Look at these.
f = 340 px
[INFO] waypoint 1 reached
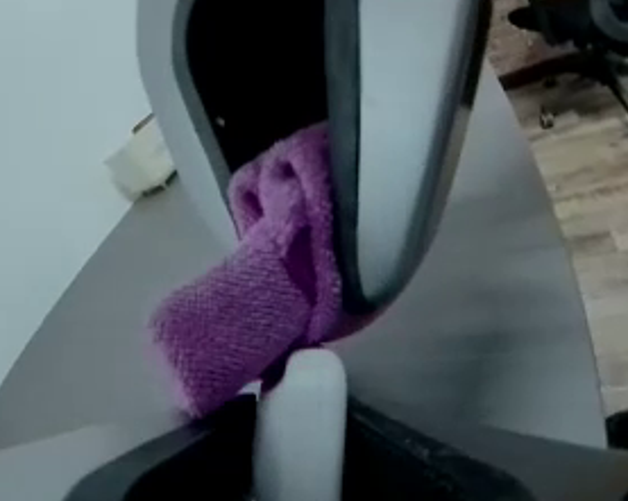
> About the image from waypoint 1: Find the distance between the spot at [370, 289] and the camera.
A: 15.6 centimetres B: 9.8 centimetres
B
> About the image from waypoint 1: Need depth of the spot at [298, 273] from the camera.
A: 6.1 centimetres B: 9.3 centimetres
B
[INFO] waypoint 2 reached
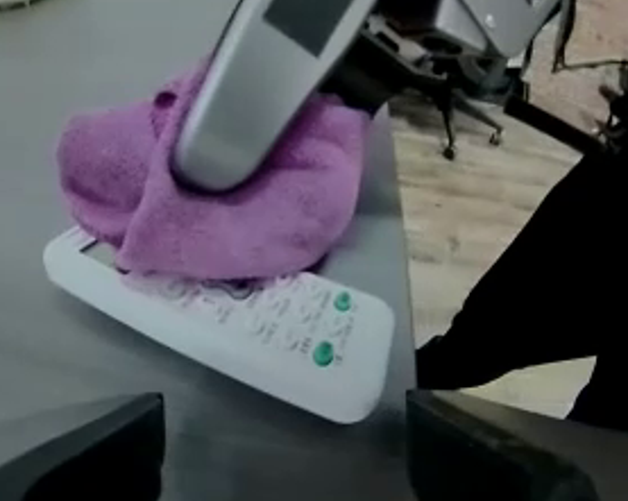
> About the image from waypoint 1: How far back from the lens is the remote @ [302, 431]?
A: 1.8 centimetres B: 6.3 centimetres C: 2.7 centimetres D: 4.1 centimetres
B
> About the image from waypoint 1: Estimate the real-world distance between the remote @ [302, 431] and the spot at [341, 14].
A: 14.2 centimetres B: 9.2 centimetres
B
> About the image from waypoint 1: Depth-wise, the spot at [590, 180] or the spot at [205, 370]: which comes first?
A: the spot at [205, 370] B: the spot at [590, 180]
A
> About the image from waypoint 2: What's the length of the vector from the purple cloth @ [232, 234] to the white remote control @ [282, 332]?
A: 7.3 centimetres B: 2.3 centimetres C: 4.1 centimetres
C
